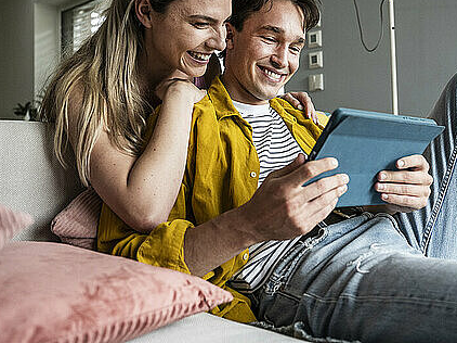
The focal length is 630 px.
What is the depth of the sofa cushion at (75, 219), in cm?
117.2
